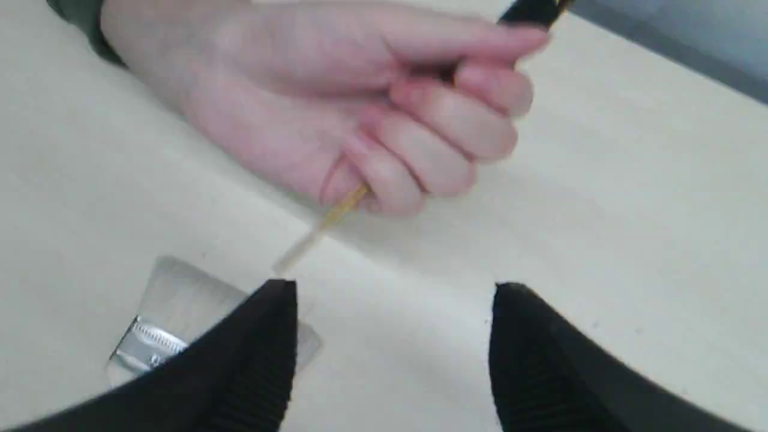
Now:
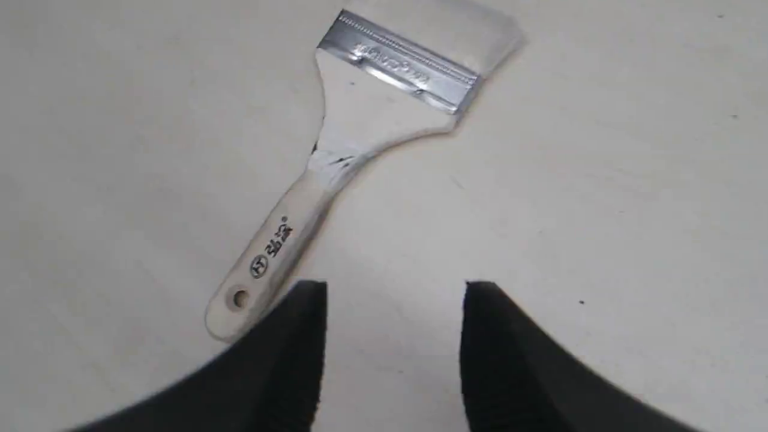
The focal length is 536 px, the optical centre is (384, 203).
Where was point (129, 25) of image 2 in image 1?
out of view
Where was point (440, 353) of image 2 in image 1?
out of view
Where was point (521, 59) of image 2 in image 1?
[310, 365]
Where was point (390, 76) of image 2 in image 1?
hidden
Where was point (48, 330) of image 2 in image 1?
out of view
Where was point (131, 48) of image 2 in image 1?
out of view
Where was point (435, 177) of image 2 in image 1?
out of view
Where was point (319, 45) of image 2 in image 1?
[108, 352]
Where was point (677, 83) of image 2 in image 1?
[445, 392]
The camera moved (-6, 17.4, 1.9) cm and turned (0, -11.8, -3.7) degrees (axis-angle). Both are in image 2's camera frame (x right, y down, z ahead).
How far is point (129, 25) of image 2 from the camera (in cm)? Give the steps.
Same point in image 1: out of view, so can't triangulate
Depth by eye ≈ 36.5 cm
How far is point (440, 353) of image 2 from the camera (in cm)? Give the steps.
Same point in image 1: out of view, so can't triangulate
Depth by eye ≈ 26.6 cm
